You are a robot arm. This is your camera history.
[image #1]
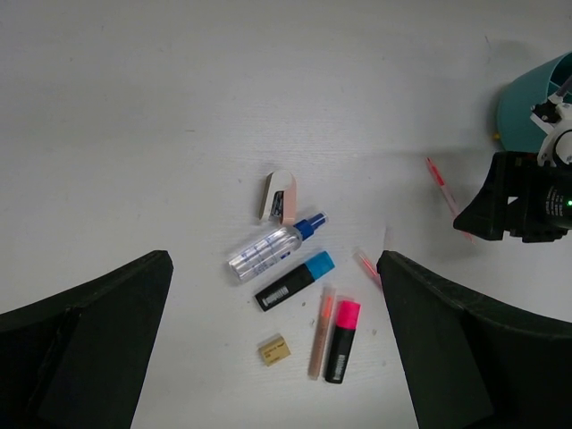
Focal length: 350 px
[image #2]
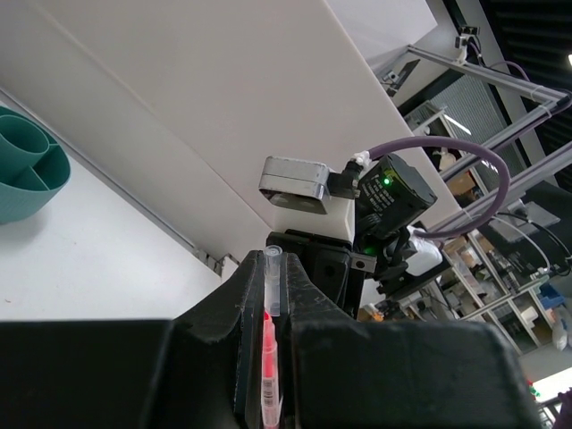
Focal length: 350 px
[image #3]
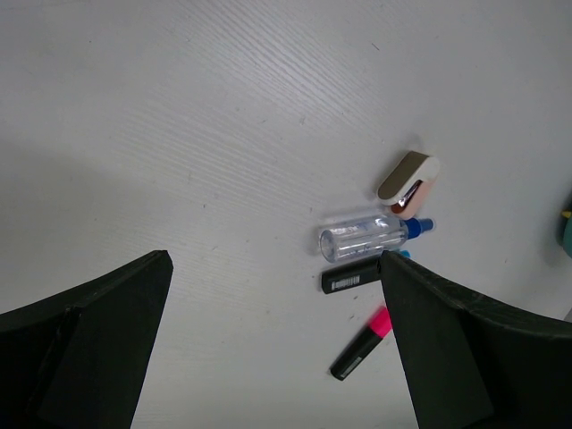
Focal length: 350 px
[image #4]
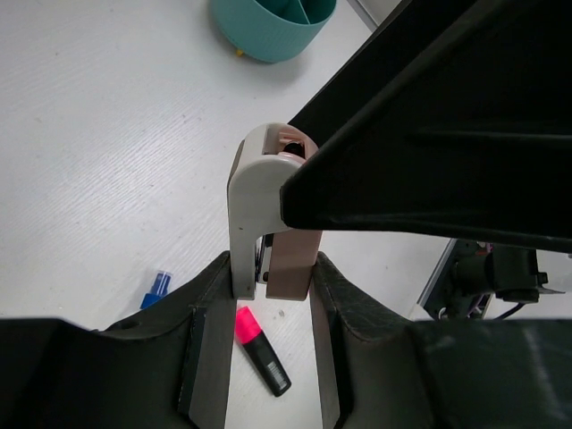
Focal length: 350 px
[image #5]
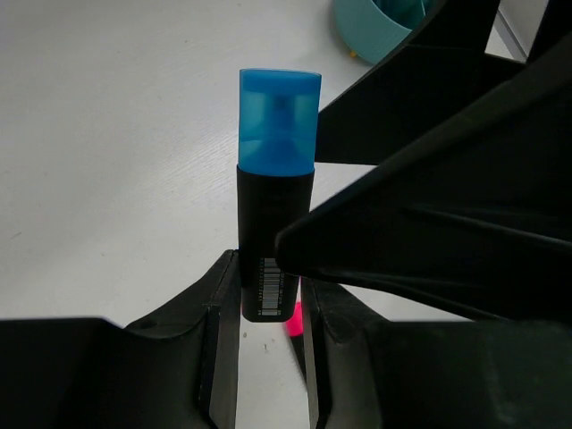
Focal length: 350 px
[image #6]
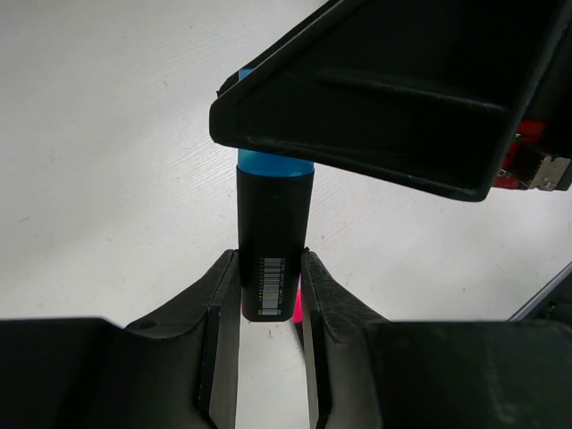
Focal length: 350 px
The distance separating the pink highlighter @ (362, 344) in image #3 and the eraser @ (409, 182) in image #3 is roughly 0.202 meters.
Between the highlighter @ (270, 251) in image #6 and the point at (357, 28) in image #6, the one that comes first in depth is the point at (357, 28) in image #6.
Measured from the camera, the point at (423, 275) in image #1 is 0.109 meters away.
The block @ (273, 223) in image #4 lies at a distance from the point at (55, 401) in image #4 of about 0.077 meters.
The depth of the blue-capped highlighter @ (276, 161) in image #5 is 0.117 meters.
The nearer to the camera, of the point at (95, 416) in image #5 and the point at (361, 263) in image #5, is the point at (95, 416) in image #5.
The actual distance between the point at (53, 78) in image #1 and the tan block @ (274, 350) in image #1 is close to 0.397 meters.
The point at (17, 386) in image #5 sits 0.031 meters from the camera.
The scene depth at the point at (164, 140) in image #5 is 0.391 meters.
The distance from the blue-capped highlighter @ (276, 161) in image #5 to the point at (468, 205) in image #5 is 0.061 meters.
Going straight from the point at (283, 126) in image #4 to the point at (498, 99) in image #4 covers 0.063 meters.
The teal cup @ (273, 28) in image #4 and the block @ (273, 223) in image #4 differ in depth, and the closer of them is the block.
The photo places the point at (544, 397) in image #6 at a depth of 0.030 meters.
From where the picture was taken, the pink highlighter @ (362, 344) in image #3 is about 0.411 meters away.
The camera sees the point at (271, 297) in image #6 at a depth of 0.148 meters.
